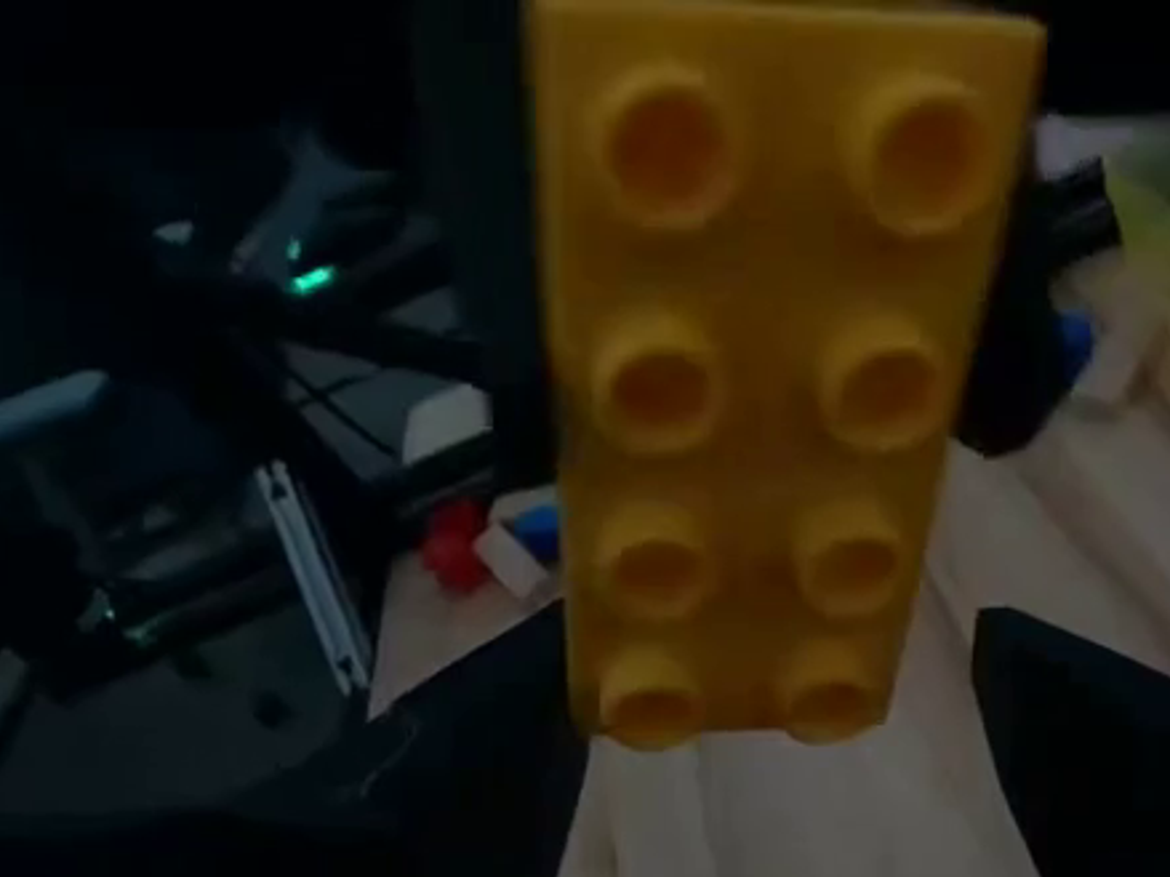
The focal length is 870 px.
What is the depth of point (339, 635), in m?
0.535
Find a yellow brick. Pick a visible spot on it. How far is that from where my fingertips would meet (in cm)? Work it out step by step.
Where the fingertips would meet: at (798, 631), depth ≈ 10.9 cm
Yellow brick: at (771, 374), depth ≈ 6.8 cm
Ahead = object depth - fingertip depth = 6.8 - 10.9 = -4.1 cm
Right of the fingertips ≈ -0.6 cm
Down from the fingertips ≈ -2.7 cm
Straight-line distance = √(ahead² + right² + down²) = √((-4.1)² + (-0.6)² + (-2.7)²) = 4.9 cm
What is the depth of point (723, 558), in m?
0.075
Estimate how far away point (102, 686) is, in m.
0.639
